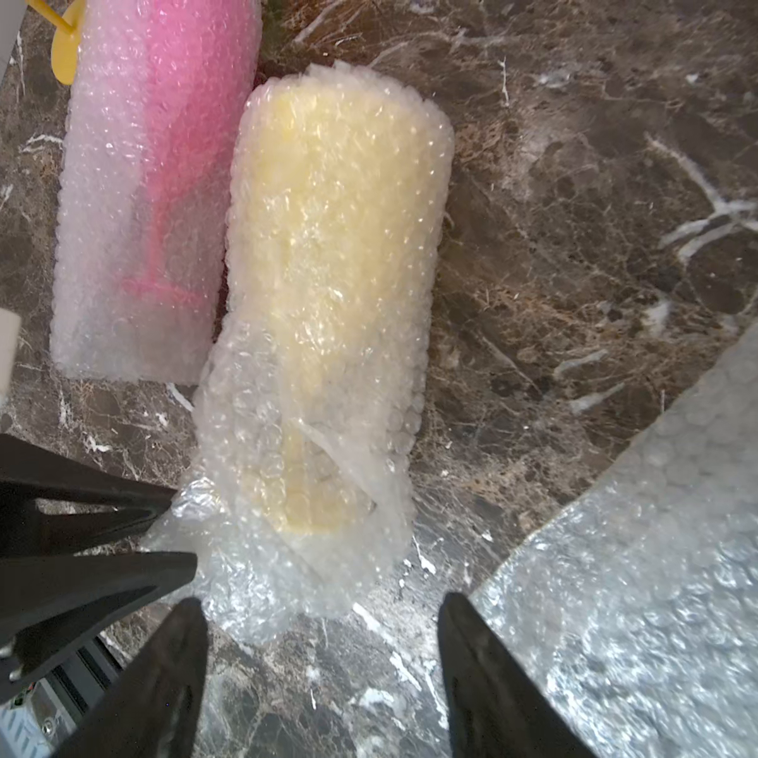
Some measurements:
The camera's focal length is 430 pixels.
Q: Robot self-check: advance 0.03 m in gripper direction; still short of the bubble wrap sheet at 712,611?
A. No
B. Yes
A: B
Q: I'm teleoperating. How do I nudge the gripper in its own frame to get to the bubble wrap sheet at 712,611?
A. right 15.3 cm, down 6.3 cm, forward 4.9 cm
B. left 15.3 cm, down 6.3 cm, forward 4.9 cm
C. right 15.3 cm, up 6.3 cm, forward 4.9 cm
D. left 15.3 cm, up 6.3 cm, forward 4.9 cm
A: A
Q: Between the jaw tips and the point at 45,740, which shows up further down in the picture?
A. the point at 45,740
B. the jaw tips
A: A
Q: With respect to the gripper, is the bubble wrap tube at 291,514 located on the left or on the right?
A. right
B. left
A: B
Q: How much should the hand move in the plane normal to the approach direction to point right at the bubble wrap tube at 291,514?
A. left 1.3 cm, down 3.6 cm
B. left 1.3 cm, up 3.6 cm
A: A
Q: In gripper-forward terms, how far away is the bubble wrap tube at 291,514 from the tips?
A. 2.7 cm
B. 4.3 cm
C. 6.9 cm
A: C
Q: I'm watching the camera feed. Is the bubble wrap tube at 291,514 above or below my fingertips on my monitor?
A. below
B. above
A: B
